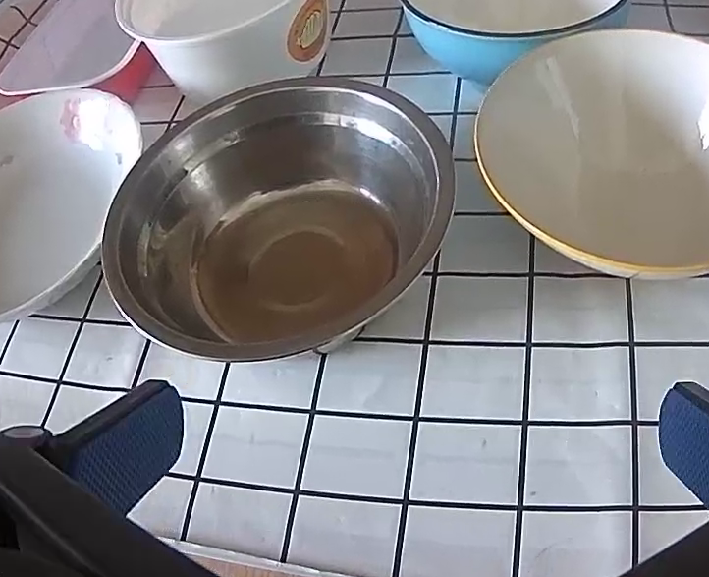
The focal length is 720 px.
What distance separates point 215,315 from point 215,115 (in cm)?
10.6

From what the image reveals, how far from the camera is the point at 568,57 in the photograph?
1.127 ft

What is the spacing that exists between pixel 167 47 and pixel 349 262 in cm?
16.9

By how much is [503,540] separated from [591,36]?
24.5 cm

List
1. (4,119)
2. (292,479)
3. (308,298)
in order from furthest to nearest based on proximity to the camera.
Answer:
1. (4,119)
2. (308,298)
3. (292,479)

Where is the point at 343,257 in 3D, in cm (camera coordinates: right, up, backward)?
(-0.6, 1.6, -38.1)

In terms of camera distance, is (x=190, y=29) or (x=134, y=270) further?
(x=190, y=29)

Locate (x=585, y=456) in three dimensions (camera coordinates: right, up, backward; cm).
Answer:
(9.6, -7.3, -29.5)

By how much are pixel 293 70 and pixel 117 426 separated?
37.1 centimetres

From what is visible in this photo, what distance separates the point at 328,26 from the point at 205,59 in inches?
3.76

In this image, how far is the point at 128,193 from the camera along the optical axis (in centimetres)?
36.2

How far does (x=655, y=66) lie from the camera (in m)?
0.335

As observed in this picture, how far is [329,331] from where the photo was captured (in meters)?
0.289

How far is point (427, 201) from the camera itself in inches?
13.35

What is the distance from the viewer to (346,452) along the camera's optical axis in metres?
0.319

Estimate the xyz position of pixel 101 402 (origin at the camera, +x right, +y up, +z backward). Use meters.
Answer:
(-0.130, -0.060, -0.359)

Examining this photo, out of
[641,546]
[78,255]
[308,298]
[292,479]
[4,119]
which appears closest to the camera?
[641,546]

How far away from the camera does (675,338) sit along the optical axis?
31.5 centimetres

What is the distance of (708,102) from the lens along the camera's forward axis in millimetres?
323

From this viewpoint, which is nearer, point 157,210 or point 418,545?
point 418,545

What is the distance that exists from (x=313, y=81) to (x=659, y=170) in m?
0.185

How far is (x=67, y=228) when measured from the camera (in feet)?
1.429

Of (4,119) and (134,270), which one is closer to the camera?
(134,270)
